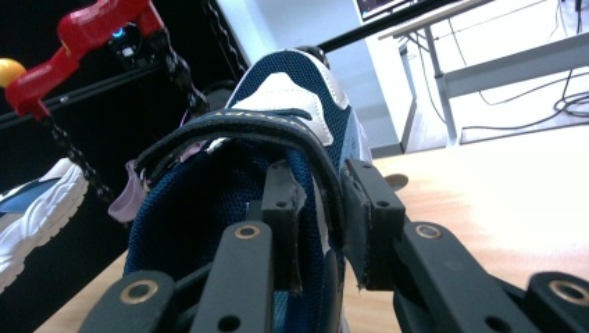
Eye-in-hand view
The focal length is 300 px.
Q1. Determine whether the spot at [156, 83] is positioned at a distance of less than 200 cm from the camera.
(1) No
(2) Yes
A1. 2

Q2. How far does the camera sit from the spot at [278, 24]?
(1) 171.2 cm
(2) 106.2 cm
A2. 1

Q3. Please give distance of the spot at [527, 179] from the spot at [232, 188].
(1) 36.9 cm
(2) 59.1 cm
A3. 1

